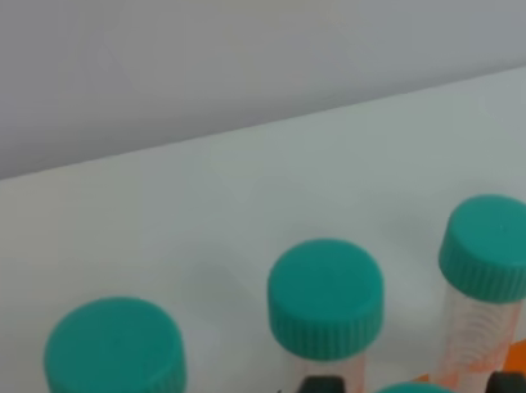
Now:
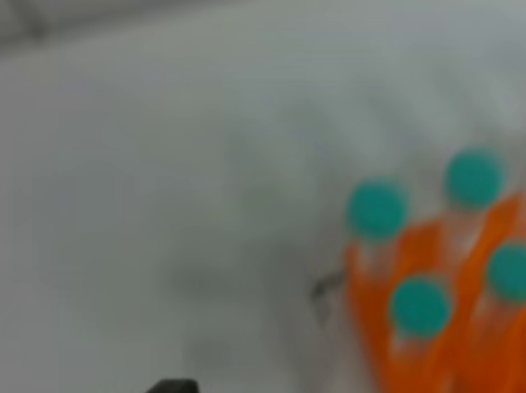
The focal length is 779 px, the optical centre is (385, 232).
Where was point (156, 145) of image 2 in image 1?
out of view
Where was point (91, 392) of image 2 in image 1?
out of view
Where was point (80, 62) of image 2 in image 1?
out of view
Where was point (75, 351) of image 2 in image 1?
out of view
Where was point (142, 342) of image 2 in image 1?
out of view
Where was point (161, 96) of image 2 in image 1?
out of view
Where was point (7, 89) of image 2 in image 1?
out of view
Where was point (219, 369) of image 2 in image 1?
out of view
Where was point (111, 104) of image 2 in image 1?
out of view
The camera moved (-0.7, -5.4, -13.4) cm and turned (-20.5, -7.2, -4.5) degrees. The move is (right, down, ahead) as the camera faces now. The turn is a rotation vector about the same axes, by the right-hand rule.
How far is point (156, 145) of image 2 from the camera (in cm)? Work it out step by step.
Match in image 1: out of view, so can't triangulate
Estimated depth ≈ 40.0 cm
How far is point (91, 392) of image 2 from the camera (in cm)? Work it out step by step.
Match in image 1: out of view, so can't triangulate
Estimated depth ≈ 33.0 cm
